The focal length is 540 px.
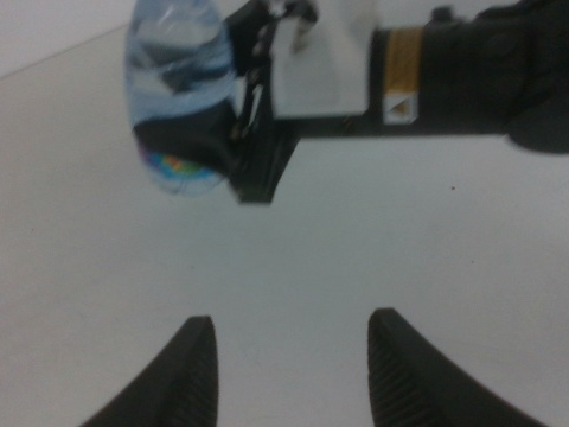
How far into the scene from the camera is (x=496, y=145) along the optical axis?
0.462 m

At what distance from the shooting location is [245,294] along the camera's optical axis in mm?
395

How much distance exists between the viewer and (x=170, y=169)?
30.6cm

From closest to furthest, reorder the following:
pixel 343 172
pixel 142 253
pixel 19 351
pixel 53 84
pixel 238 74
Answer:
1. pixel 238 74
2. pixel 19 351
3. pixel 142 253
4. pixel 343 172
5. pixel 53 84

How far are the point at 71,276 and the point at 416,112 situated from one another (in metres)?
0.286

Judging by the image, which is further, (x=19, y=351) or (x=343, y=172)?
(x=343, y=172)

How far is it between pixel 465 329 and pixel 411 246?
0.072 m

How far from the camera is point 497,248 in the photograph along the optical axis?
1.343 feet

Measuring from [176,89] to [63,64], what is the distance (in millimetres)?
323

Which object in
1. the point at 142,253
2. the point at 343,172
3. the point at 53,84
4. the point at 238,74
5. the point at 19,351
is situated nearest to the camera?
the point at 238,74

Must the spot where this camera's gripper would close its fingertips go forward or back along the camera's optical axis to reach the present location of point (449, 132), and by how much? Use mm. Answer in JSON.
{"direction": "forward", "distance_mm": 144}

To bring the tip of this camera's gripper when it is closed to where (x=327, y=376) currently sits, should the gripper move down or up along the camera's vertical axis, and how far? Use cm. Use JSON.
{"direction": "down", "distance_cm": 7.8}

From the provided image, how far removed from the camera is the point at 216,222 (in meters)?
0.429

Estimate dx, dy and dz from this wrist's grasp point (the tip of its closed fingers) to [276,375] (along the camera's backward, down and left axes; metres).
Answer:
(-0.242, 0.078, 0.009)

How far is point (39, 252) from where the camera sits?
419 mm

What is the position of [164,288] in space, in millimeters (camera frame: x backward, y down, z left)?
(-399, 56, 89)

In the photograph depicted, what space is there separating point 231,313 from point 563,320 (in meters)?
0.233

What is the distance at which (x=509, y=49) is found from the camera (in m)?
0.235

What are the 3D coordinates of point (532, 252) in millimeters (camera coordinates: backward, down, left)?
(-407, 29, -187)

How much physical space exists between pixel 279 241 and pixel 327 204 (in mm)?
52

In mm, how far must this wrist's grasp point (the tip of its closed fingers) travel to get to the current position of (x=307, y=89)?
172

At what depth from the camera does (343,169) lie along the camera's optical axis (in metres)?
0.454

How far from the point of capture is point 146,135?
293 mm

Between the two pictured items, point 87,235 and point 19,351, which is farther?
point 87,235

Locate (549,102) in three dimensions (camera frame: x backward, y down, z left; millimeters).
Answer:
(-231, -47, -113)

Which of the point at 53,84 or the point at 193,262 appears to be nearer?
the point at 193,262

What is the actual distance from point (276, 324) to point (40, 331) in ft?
0.551
